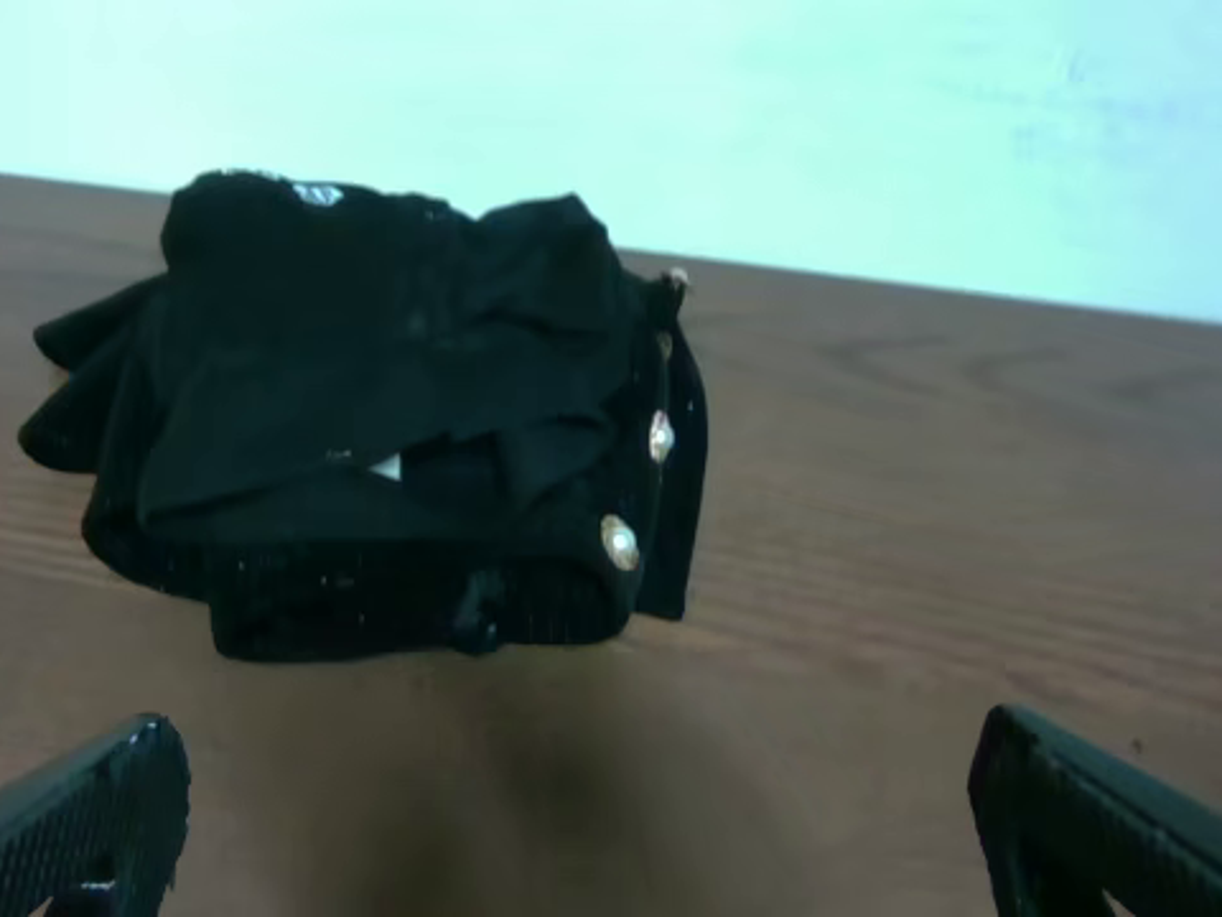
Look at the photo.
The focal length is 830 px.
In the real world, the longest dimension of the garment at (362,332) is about 33 cm.
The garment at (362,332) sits 37 cm from the camera.
